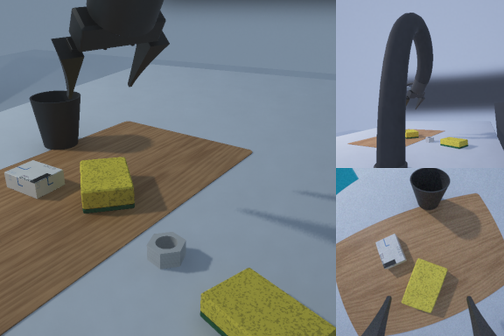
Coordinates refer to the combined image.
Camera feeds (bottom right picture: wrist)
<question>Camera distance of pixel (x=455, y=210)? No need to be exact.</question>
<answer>28 cm</answer>
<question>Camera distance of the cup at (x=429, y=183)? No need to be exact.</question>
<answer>26 cm</answer>
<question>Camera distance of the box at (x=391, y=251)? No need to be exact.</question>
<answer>24 cm</answer>
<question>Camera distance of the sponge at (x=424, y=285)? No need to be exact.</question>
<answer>22 cm</answer>
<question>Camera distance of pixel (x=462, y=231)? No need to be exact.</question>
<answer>27 cm</answer>
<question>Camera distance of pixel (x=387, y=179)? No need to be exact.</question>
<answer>32 cm</answer>
